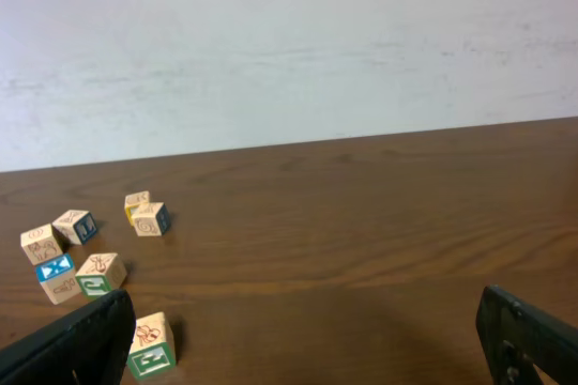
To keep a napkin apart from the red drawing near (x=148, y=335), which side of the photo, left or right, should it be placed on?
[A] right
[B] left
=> [A]
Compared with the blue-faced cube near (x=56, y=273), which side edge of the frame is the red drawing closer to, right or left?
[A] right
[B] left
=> [A]
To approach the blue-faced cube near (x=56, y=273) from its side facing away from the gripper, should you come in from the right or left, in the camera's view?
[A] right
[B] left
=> [B]
